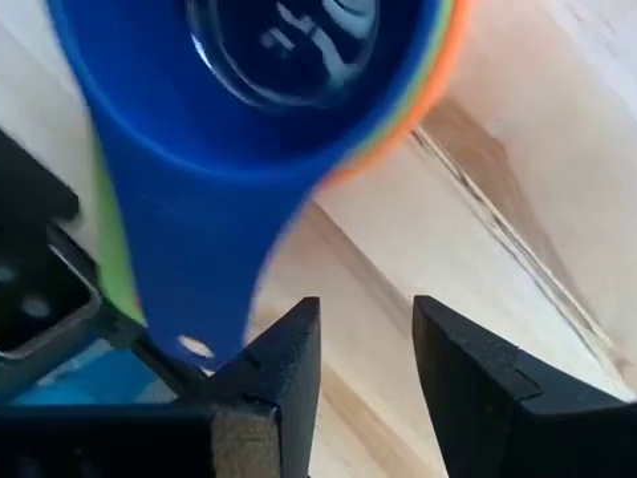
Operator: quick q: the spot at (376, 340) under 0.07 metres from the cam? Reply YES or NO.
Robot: NO.
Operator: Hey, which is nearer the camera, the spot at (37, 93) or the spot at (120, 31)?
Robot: The spot at (120, 31).
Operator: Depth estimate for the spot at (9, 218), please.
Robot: 0.106 metres.
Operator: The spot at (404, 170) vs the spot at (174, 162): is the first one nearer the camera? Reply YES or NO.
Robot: NO.
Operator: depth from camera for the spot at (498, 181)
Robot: 0.133 metres.
